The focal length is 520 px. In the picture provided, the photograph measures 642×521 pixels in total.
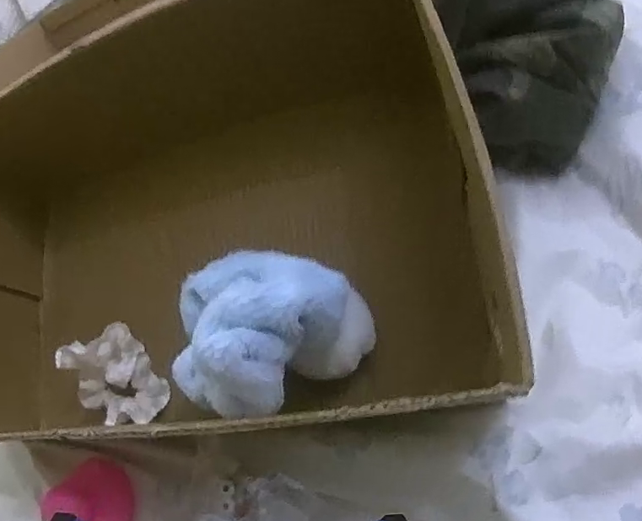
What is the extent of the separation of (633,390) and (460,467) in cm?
8.6

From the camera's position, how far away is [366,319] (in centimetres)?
22.6

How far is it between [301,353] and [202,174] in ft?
0.48

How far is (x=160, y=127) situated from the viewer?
0.29 meters

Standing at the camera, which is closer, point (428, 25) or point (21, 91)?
point (428, 25)

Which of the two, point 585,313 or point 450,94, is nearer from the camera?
point 450,94

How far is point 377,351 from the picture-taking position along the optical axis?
0.23m

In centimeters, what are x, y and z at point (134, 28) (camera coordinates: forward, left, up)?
(21.5, 7.9, 11.3)

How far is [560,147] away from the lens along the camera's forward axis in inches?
10.23

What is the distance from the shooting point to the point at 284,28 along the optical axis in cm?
23.1

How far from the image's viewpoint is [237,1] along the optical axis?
0.21 m

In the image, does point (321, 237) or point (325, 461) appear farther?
point (321, 237)

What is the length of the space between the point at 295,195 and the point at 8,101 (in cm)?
16.5

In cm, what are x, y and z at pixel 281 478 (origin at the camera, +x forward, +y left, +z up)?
(20.5, 1.6, -9.2)

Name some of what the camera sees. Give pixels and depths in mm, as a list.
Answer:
- fluffy light-blue soft toy (267, 335): 179 mm
- beige patterned scrunchie (115, 373): 248 mm
- dark camouflage garment (525, 35): 243 mm
- open cardboard box (457, 86): 156 mm

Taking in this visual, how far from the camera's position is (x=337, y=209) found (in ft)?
0.87

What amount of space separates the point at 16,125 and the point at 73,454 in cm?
19.6

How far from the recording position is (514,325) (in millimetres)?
134
